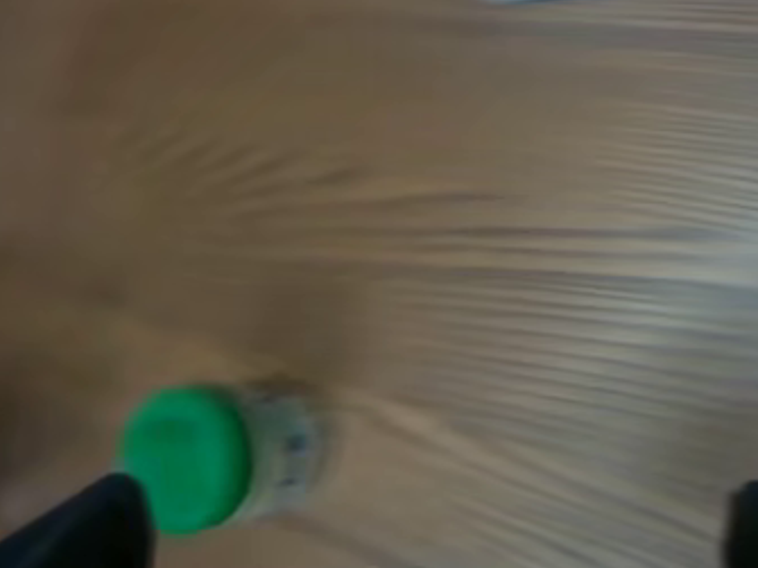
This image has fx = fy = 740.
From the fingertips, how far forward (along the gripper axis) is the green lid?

8 in.

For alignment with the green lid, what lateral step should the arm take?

5 in to the left.

